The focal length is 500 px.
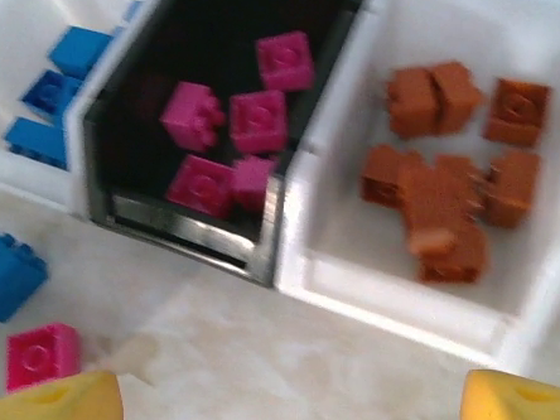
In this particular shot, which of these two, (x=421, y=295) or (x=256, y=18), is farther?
(x=256, y=18)

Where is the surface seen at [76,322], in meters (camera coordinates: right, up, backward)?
(-0.122, -0.068, -0.300)

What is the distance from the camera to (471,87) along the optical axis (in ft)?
0.915

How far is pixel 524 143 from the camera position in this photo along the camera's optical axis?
28.0 cm

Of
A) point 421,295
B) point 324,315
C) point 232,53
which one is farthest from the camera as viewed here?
point 232,53

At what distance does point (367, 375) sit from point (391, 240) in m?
0.075

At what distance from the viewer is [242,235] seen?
25.2cm

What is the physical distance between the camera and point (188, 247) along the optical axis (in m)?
0.268

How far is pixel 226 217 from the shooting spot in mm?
297

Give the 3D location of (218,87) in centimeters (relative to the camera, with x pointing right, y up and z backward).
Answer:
(-4.3, 8.7, -35.2)

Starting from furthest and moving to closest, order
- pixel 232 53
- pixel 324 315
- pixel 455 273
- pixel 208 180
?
pixel 232 53 → pixel 208 180 → pixel 324 315 → pixel 455 273

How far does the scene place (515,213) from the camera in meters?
0.252

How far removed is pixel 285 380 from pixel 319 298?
53mm

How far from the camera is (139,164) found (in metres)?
0.302

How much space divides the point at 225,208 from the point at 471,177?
0.138m

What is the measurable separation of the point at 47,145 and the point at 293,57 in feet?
0.553

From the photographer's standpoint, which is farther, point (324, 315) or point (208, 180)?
point (208, 180)

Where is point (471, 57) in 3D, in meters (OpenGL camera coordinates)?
(0.112, 0.089, -0.287)

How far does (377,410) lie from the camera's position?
24.7 centimetres

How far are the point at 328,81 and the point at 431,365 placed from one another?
6.01 inches

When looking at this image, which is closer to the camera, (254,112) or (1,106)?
(254,112)

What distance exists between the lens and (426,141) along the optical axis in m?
0.302

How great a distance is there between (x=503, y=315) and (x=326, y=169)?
103 millimetres
